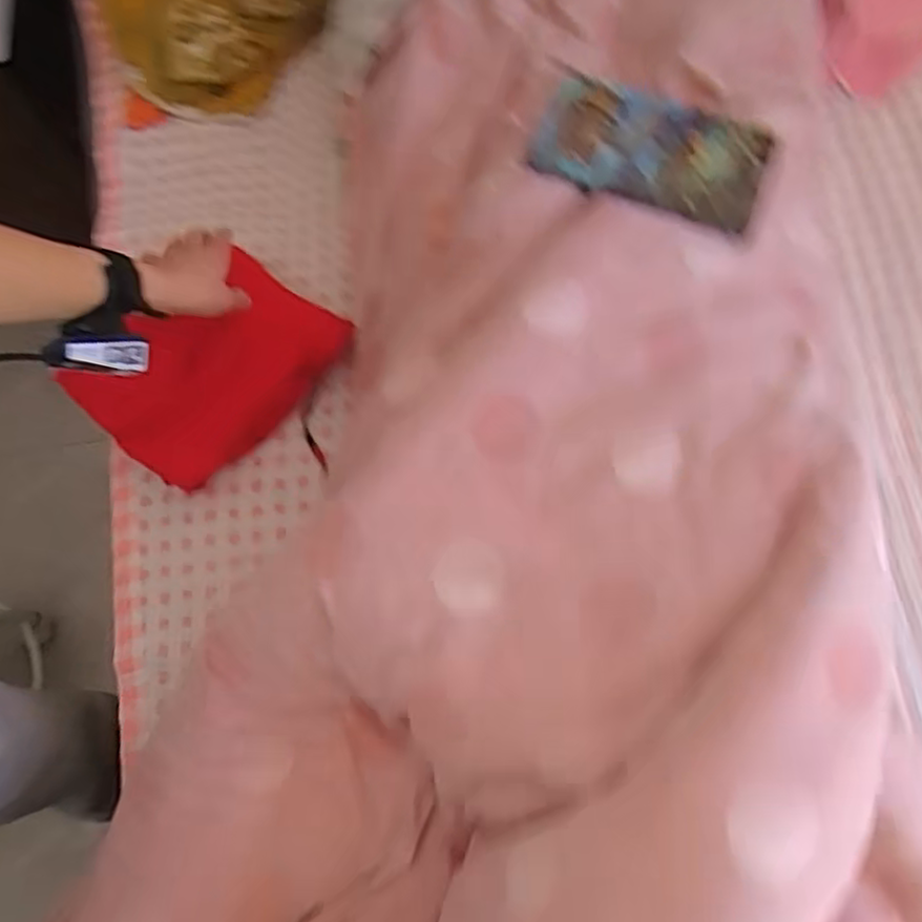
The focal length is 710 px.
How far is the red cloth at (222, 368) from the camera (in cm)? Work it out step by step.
Edge pixels: (116, 445), (305, 298)
Physical size ≈ 24.8 cm
Size in pixels = sqrt((305 - 116)^2 + (445 - 298)^2) = 239 px
Distance = focal length * physical size / size in pixels = 710 * 24.8 / 239 = 73.7 cm
